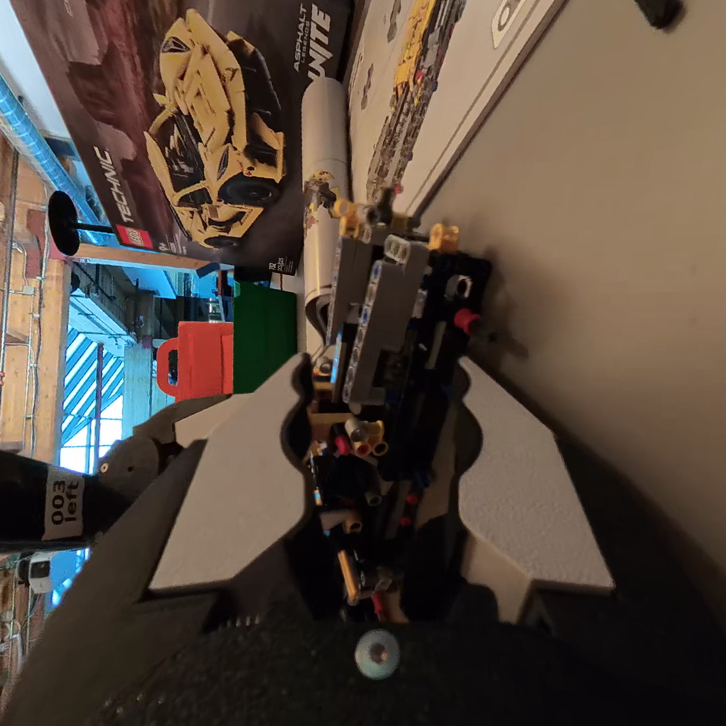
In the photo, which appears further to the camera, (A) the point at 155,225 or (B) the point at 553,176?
(A) the point at 155,225

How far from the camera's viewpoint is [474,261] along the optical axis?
0.135 m

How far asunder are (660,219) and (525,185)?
51 mm

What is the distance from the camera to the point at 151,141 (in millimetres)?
452

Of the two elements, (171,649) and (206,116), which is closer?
(171,649)

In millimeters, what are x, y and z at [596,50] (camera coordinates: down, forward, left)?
(-80, 102, -61)

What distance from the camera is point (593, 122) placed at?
0.330ft

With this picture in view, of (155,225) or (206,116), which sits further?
(155,225)

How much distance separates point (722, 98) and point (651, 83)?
0.019m

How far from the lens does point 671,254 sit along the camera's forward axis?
0.257 ft

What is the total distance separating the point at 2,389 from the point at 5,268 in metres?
1.282

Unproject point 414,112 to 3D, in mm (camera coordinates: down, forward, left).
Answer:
(-130, 210, -29)

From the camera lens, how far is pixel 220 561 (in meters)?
0.064

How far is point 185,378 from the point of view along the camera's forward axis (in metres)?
1.123

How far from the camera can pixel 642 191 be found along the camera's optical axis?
0.281ft

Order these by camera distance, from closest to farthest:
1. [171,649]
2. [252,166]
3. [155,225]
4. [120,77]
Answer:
[171,649], [120,77], [252,166], [155,225]

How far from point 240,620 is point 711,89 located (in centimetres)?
13.3

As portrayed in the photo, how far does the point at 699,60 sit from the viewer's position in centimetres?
7.7

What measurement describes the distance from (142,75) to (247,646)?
495mm

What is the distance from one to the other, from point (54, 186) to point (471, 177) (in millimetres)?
5864

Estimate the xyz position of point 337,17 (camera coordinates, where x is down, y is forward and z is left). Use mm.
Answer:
(-288, 348, 19)

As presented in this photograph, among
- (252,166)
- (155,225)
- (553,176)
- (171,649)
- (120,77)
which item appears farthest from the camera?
(155,225)

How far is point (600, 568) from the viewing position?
5.8 centimetres
